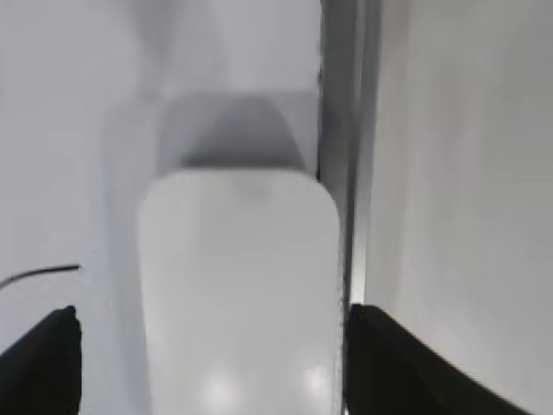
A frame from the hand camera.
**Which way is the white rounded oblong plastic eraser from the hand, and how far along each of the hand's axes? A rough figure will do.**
The fingertips need to go 1 cm to the right, 1 cm up and 4 cm forward.

